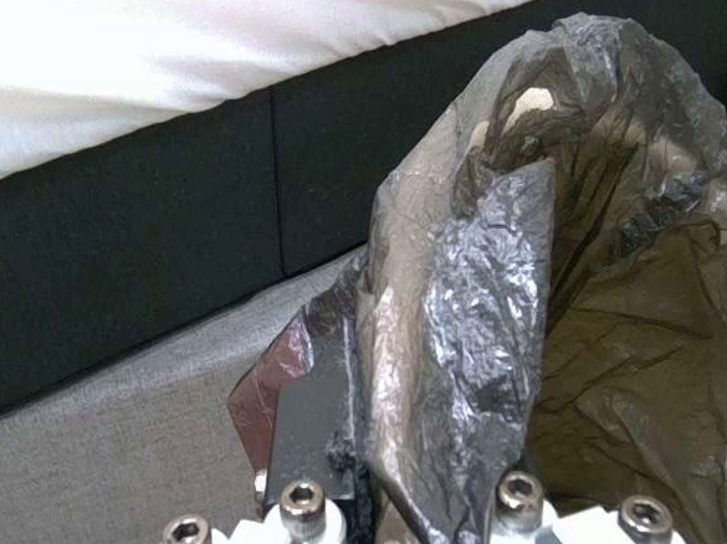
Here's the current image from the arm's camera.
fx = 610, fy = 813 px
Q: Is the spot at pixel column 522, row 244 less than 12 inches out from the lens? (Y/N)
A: Y
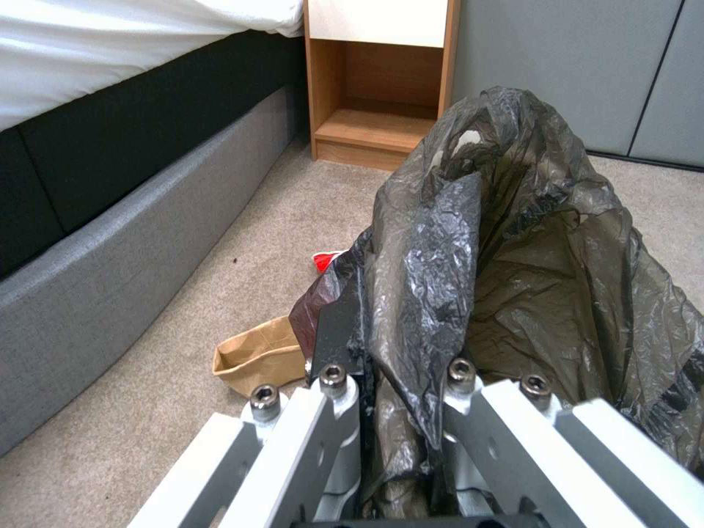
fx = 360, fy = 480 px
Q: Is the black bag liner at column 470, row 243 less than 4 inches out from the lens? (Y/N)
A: N
